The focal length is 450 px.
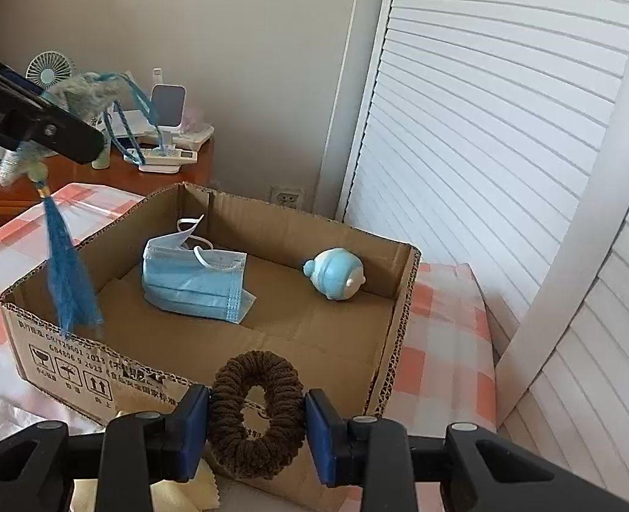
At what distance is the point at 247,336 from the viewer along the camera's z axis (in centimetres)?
35.6

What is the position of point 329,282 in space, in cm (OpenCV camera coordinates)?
(1.4, 2.4, 40.7)

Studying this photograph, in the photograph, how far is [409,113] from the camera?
78.3 cm

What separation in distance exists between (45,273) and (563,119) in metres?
0.488

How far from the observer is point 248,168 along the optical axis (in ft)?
3.663

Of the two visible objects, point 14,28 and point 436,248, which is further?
point 14,28

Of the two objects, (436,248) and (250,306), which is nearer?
(250,306)

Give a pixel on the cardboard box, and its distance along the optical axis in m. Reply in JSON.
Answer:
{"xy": [389, 356], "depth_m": 0.281}

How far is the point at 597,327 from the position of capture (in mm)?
303

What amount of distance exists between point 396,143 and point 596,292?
0.580 metres

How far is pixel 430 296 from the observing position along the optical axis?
0.478 metres

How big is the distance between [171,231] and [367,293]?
0.700 feet

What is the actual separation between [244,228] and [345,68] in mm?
688

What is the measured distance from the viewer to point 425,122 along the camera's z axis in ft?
2.352

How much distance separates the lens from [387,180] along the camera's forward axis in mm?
870

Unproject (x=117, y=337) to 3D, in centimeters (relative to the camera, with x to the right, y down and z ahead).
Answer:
(-15.2, 6.2, 32.3)

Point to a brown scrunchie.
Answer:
(256,432)

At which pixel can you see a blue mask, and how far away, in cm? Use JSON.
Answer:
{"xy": [195, 286], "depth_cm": 35.7}

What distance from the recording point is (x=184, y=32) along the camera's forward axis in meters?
0.904
